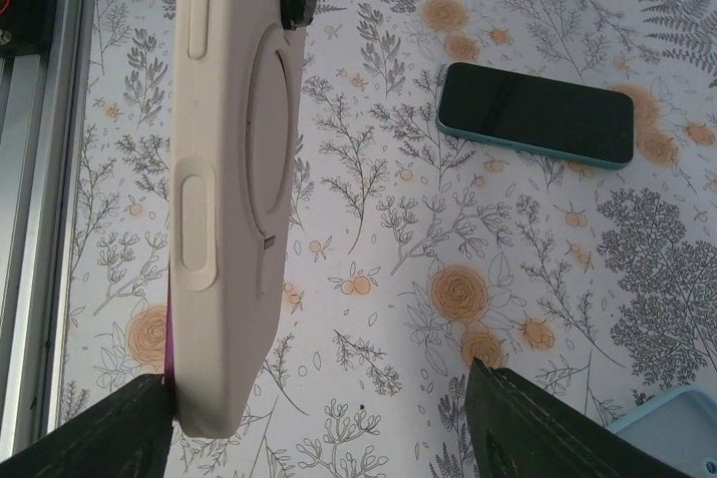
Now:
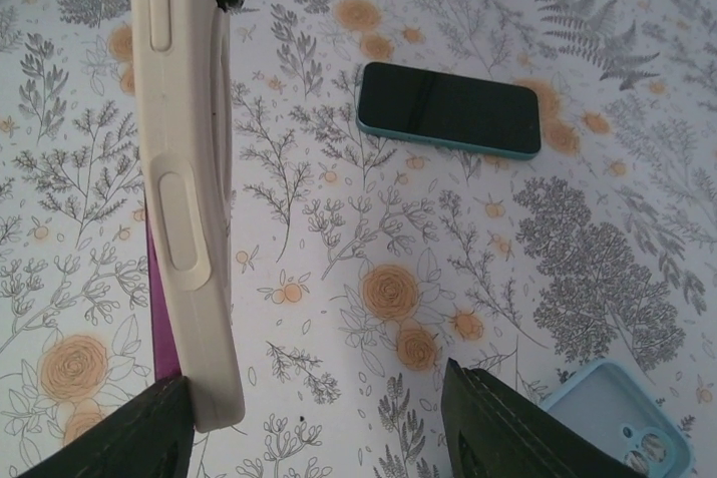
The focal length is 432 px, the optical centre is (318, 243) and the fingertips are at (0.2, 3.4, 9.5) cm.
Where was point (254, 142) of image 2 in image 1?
[333, 137]
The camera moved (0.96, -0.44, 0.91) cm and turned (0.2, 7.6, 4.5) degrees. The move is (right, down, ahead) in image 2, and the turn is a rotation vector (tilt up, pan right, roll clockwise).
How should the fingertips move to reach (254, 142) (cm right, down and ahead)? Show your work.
Match in image 1: (333, 137)
Lens distortion: small, but the parallax is too slight for a reliable depth
Estimated depth ≈ 32.8 cm
Right of the camera = (x - centre x) · depth / focal length = (254 - 318) · 32.8 / 432 = -4.9 cm
Down from the camera = (y - centre y) · depth / focal length = (142 - 243) · 32.8 / 432 = -7.7 cm
Offset = (right, down, depth) - fingertips = (-4.9, -7.7, 32.8) - (0.2, 3.4, 9.5) = (-5.1, -11.1, 23.3) cm
Would closing now pinch that exact spot? no
